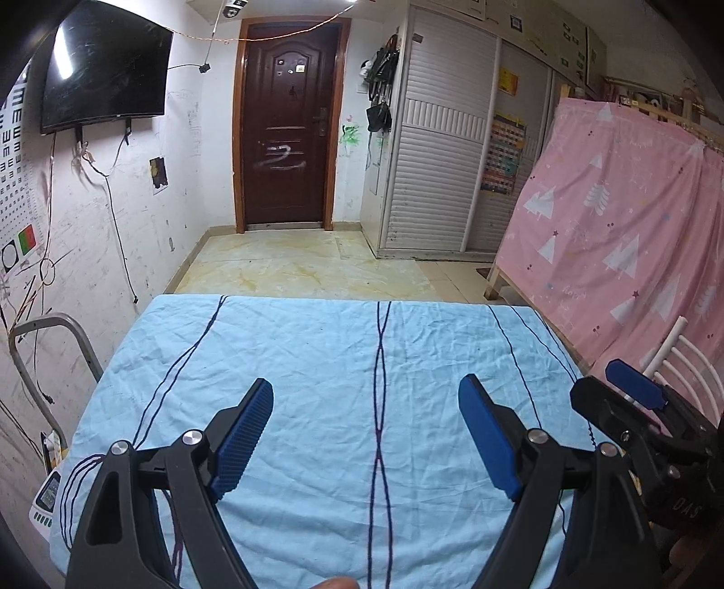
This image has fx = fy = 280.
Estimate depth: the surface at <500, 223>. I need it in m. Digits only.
2.18
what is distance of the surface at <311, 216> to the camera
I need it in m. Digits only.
2.48
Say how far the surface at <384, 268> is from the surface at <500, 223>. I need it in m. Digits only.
1.17
